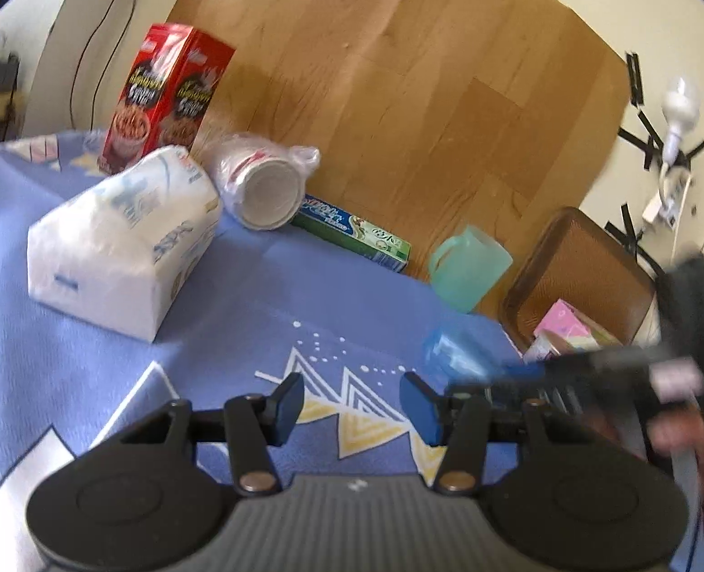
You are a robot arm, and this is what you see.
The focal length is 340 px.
In this picture, how far from the camera is point (378, 230) in mm?

Looks like 442 millimeters.

I'd like the distance from the camera to point (440, 239). Give it in mm.

Estimated at 492 millimeters.

Point (336, 449) to point (310, 319), how far in mm?

Just about 106 millimeters.

